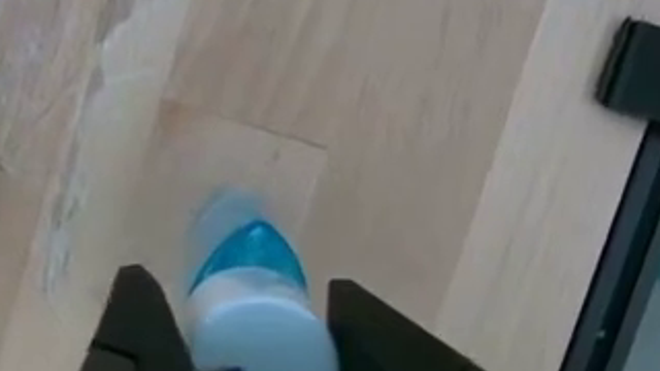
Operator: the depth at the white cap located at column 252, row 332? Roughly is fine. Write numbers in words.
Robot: nine centimetres
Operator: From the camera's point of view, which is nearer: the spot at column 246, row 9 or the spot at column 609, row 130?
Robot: the spot at column 246, row 9
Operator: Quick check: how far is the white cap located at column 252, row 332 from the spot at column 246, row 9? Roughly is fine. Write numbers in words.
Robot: ten centimetres
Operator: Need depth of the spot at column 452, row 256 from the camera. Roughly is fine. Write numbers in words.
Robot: twenty centimetres
